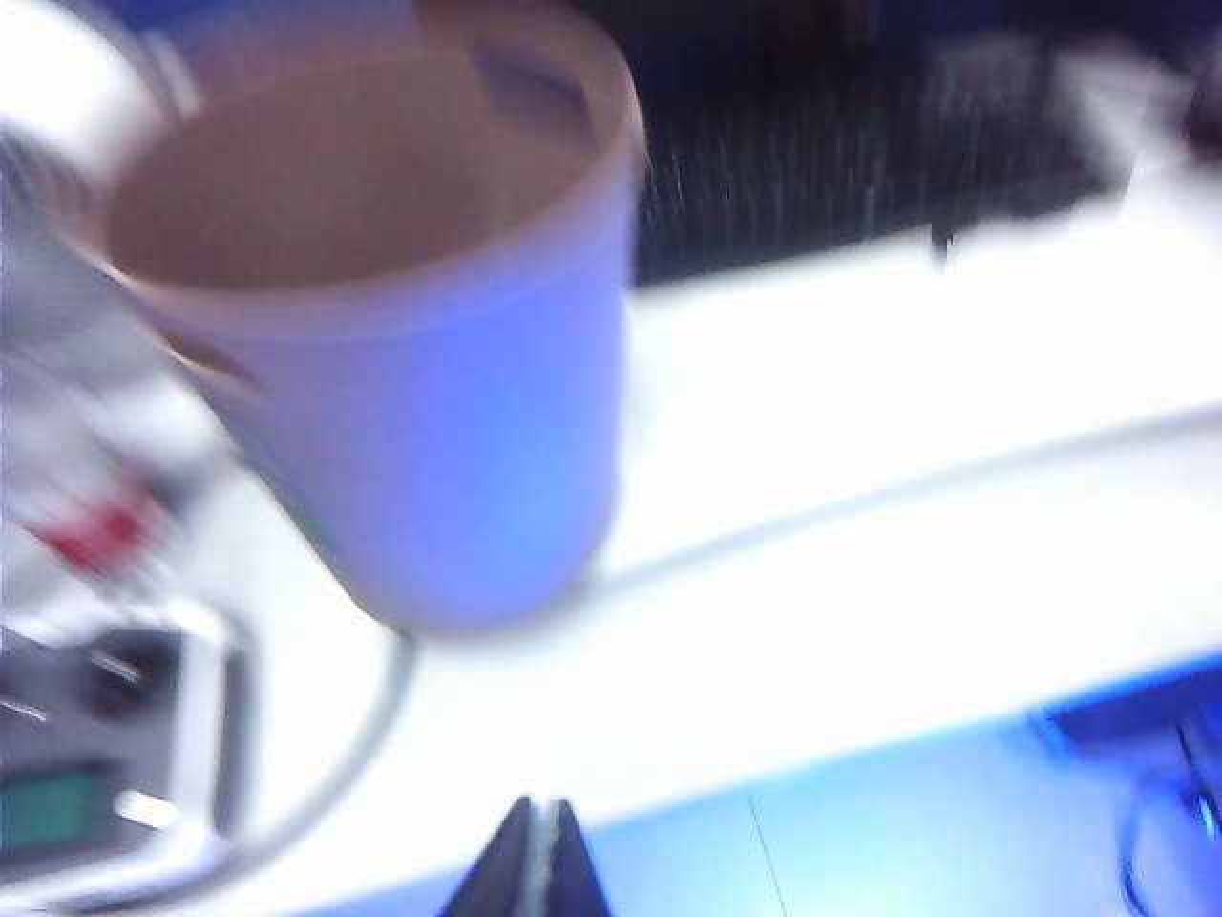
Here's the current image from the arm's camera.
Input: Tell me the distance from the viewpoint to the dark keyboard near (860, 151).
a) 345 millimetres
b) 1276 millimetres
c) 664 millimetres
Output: c
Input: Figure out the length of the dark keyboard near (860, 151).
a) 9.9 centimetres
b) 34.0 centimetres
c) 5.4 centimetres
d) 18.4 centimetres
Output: b
